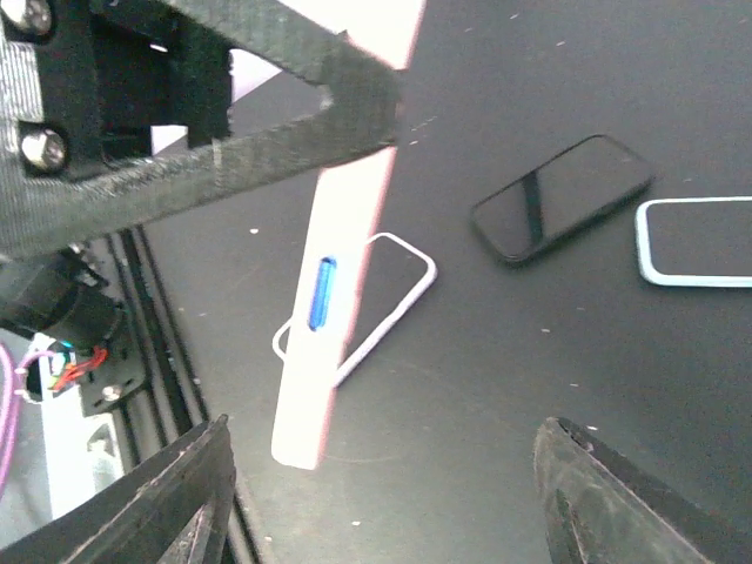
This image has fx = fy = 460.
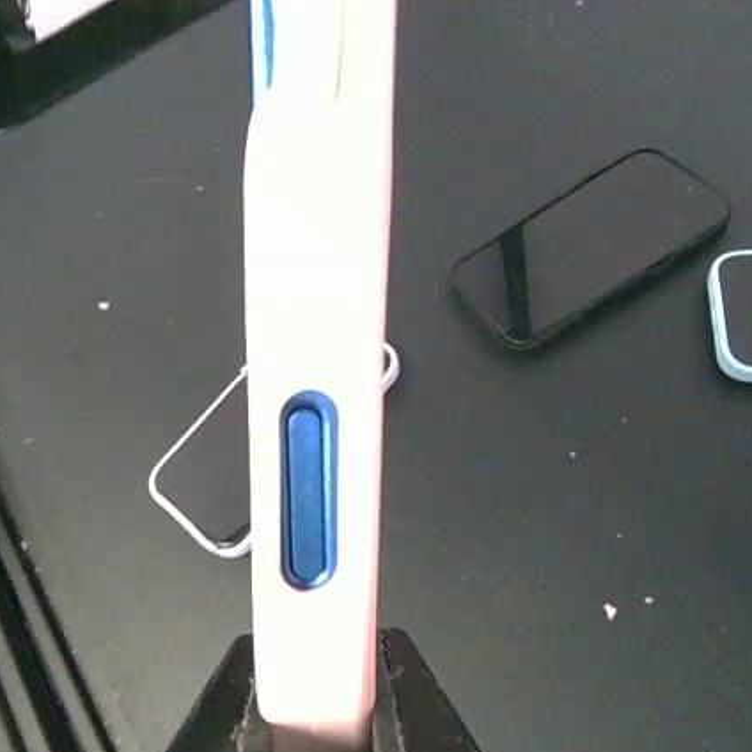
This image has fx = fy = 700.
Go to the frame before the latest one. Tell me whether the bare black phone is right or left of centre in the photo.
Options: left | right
right
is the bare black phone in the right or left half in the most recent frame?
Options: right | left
right
